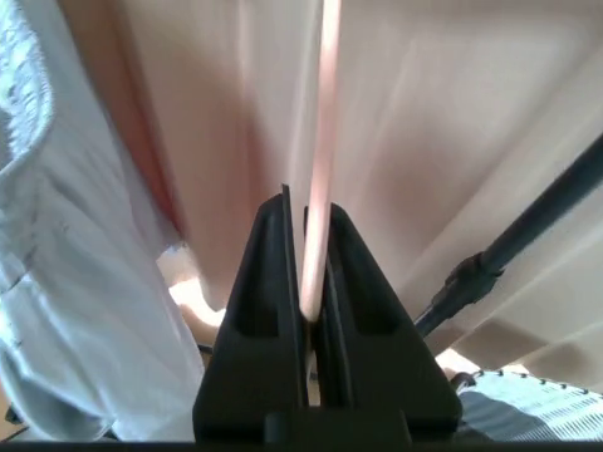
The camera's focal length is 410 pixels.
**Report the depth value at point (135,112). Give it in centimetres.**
about 59 centimetres

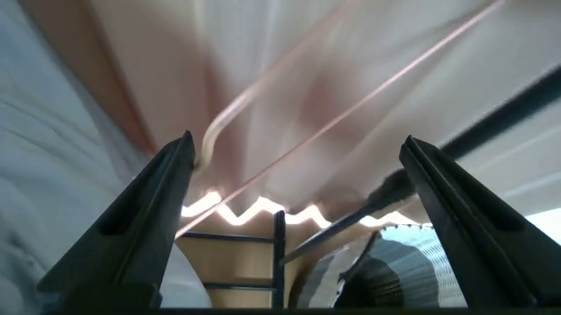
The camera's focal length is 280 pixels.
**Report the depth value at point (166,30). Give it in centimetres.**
about 42 centimetres

